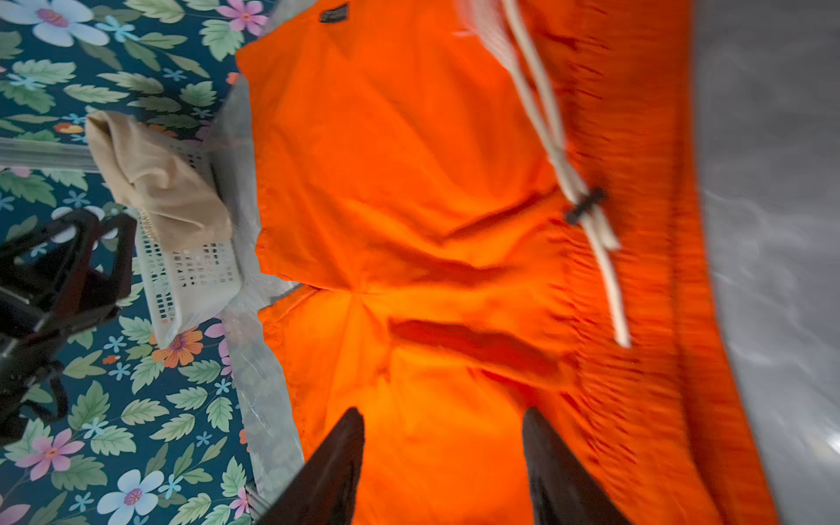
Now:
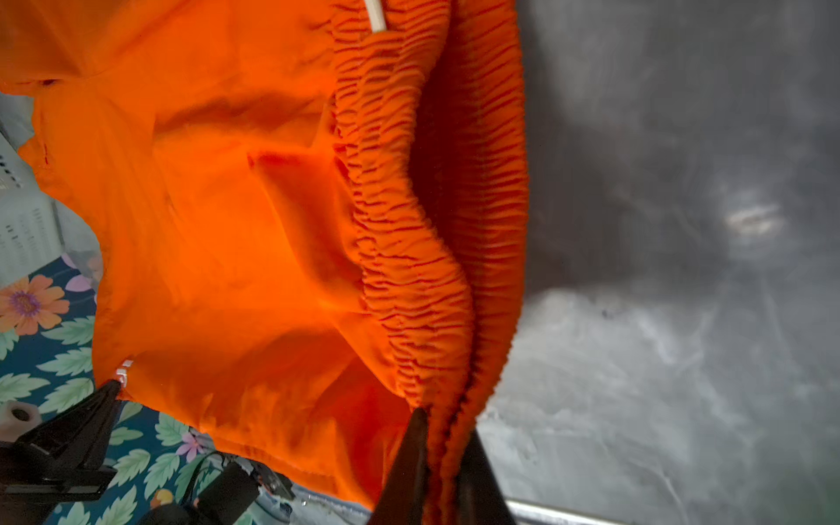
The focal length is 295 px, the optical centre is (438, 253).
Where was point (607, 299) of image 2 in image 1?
out of view
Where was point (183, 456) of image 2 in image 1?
[234, 511]
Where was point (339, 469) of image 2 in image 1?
out of view
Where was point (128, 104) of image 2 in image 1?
[377, 325]
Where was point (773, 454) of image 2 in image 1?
out of view
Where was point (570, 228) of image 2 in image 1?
out of view
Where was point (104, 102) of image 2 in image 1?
[357, 311]
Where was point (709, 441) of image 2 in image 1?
out of view
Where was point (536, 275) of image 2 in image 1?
out of view
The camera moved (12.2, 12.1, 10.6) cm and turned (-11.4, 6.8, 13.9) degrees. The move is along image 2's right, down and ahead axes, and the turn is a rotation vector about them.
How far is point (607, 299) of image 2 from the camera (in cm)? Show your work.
In image 1: out of view, so can't triangulate
Depth by eye ≈ 10.7 cm
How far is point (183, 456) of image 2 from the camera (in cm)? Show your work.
In image 1: (234, 511)
Lens distortion: small, but non-square pixels can throw off triangulation
Depth by eye ≈ 62.6 cm
